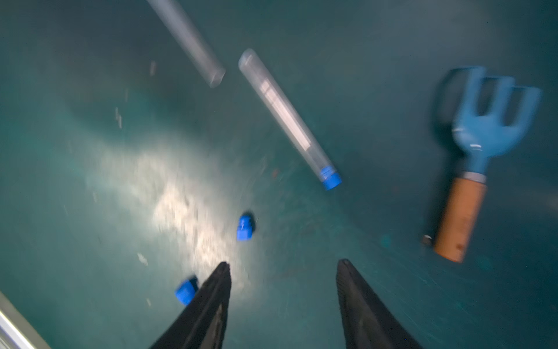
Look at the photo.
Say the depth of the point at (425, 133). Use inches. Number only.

8.6

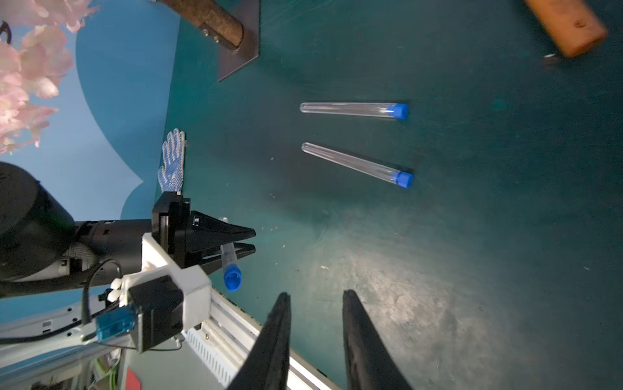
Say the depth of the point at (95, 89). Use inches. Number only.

22.8

